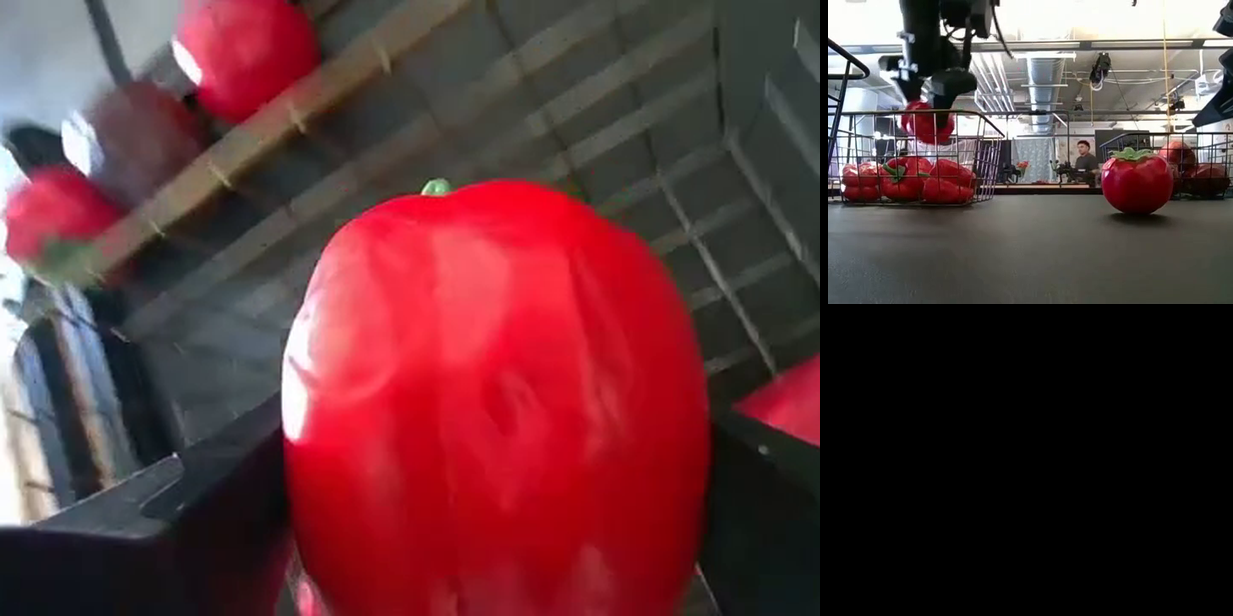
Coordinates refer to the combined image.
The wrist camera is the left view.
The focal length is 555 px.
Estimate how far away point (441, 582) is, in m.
0.071
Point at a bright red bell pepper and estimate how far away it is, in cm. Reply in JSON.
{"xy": [490, 402], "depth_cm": 7.0}
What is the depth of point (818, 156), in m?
0.207
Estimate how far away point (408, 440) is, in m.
0.070
